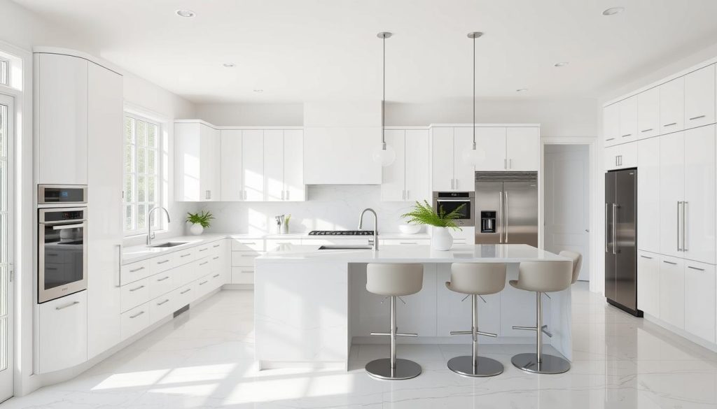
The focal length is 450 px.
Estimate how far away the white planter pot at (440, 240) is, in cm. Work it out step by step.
Endpoints: (442, 226), (442, 251)
Real span ≈ 21.0 cm
Apparent span = 251 - 226 = 25 px
Depth = focal length · real span / apparent span = 450 · 21.0 / 25 = 378.0 cm
